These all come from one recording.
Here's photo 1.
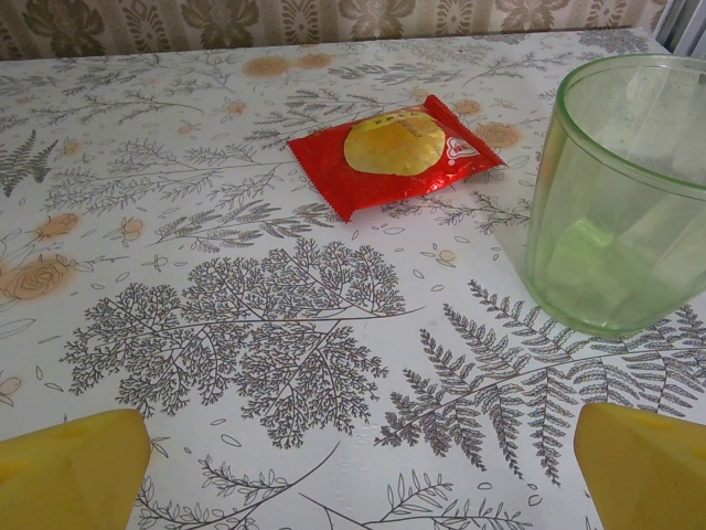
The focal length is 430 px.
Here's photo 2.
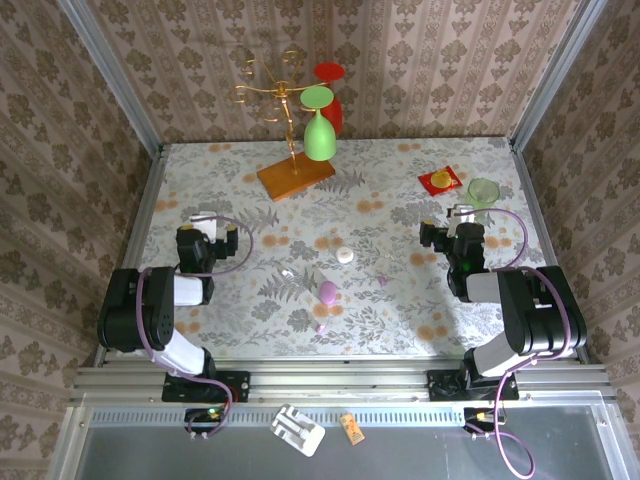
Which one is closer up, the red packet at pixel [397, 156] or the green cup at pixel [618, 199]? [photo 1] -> It's the green cup.
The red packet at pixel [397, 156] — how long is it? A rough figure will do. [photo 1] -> Around 10 cm long.
